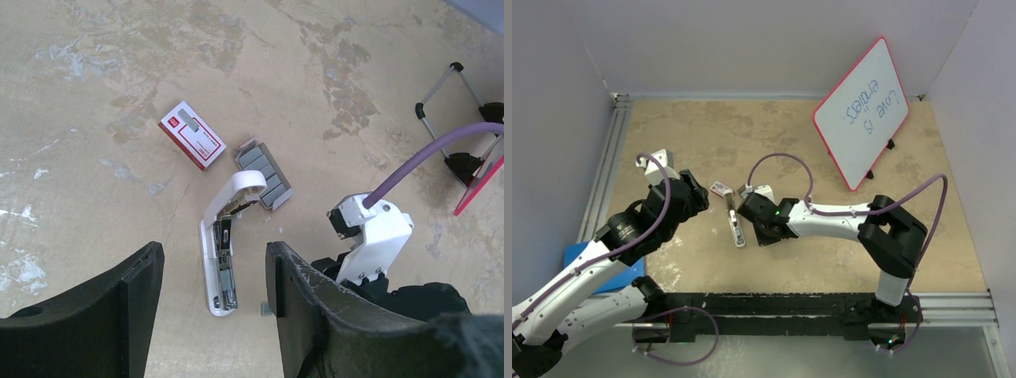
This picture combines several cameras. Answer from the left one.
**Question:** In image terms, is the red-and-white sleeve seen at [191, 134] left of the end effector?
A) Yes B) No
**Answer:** A

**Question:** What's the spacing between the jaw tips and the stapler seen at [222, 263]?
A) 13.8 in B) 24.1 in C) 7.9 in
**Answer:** C

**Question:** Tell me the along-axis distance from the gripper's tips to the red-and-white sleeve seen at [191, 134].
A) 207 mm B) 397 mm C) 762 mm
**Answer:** A

